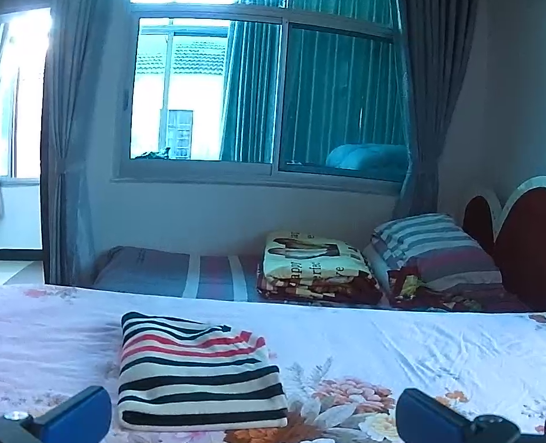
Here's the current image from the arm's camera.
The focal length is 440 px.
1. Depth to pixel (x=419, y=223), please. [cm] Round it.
212
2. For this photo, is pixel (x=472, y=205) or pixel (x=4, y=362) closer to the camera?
pixel (x=4, y=362)
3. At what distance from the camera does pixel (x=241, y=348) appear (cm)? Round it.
58
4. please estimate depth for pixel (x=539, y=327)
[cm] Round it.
86
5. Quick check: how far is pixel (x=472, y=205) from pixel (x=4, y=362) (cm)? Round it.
238
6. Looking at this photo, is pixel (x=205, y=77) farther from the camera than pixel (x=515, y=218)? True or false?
True
